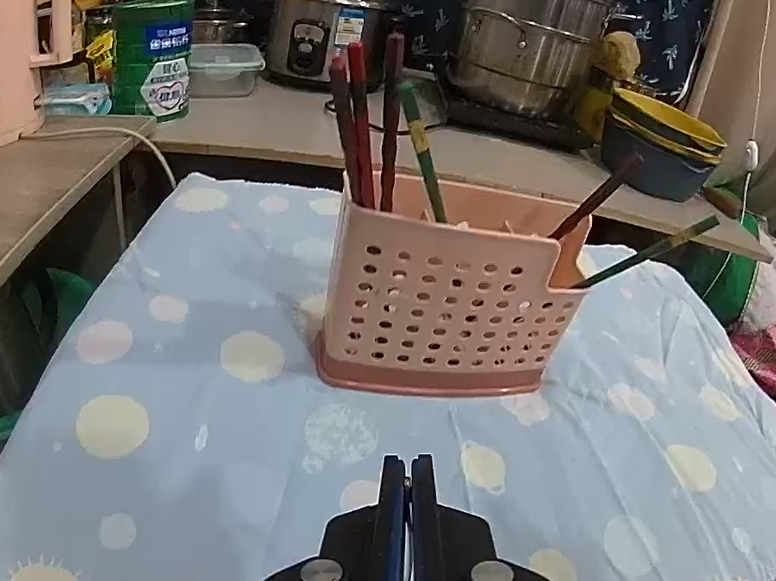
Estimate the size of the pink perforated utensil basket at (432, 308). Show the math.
True size ≈ 15.7 cm
Opposite edges: (437, 395), (472, 185)
Apparent size = √((472 − 437)² + (395 − 185)²) = 213 px
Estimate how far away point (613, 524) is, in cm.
33.4
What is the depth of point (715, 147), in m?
0.763
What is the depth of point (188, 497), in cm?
28.6
